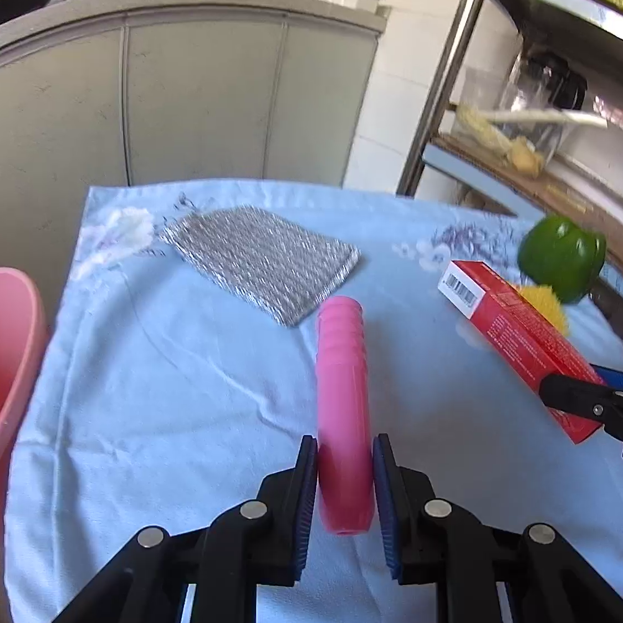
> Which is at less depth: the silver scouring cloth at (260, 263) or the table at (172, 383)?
I'd say the table.
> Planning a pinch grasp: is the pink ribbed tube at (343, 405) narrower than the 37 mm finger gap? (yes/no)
Yes
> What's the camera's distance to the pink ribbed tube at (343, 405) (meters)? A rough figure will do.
Roughly 0.13 m from the viewpoint.
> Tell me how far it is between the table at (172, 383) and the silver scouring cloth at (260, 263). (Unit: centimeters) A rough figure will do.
~11 cm
